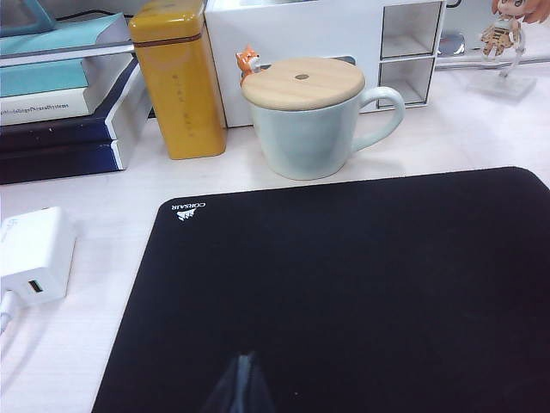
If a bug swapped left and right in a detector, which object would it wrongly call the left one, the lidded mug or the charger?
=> the lidded mug
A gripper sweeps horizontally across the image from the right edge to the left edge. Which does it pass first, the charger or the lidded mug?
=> the lidded mug
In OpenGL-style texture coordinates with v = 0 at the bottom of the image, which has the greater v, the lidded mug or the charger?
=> the lidded mug
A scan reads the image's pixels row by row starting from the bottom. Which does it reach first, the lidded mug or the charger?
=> the charger
